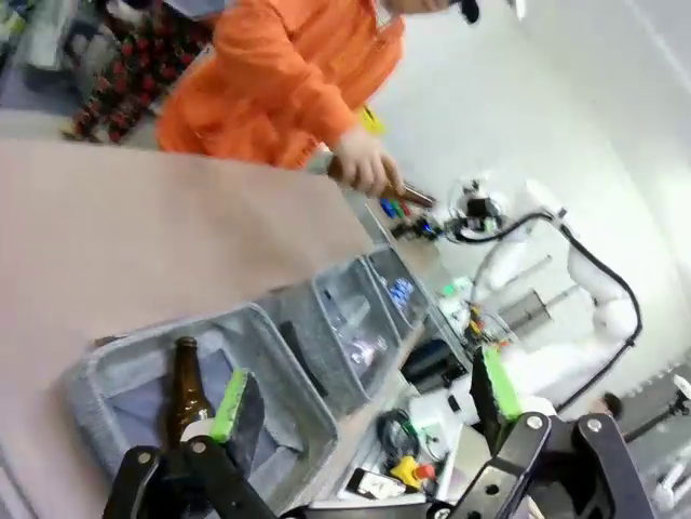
How far from point <344, 45> is point <286, 212>? Give it in mm. Answer in JSON. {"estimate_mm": 419}
How far from point <59, 89> is point <10, 275>? Give it in mm. Answer in JSON. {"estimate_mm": 1846}
What's farther from the viewpoint: point <59, 89> or point <10, 275>? Answer in JSON. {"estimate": "point <59, 89>"}
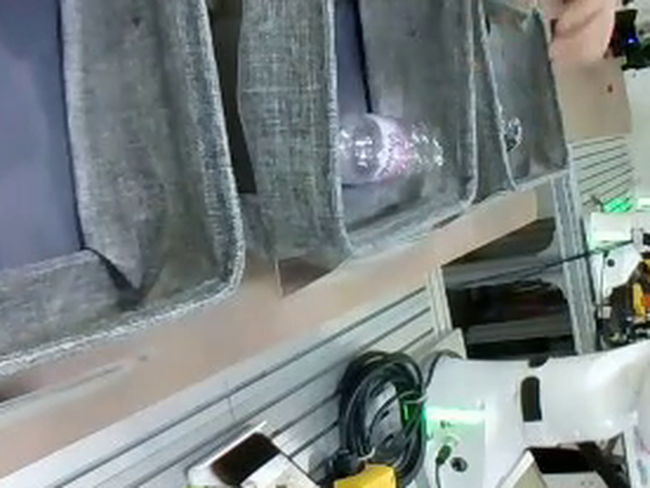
How far from point <109, 392> is point <467, 133>? Give it in mm. Answer in JSON. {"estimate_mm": 420}
How far from point <516, 20> is point <641, 109>? Give it in mm. Answer in JSON. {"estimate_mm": 2578}
What's farther from the viewpoint: point <184, 64> or point <516, 20>? Answer in JSON. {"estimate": "point <516, 20>"}
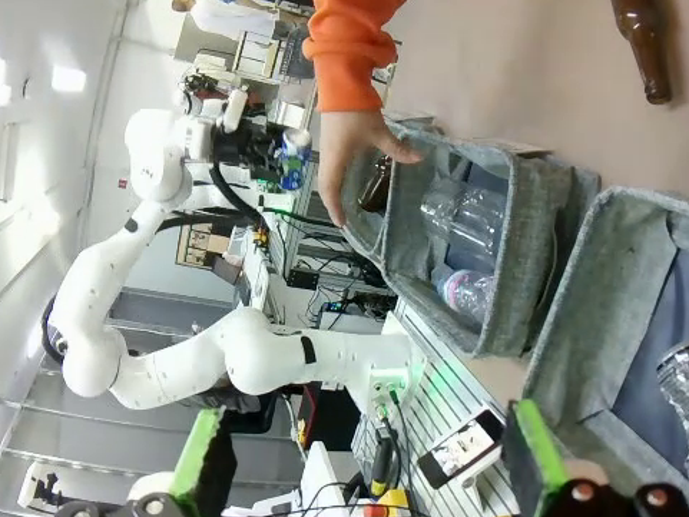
How far from point <318, 325> is point <547, 46>? Give it in mm. Answer in JSON. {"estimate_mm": 2300}
How far from point <23, 113> is point <323, 418>? Give it in mm. Answer in JSON. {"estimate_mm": 2896}
What's farther from the viewpoint: point <547, 46> or point <6, 467>? Answer in JSON. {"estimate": "point <6, 467>"}
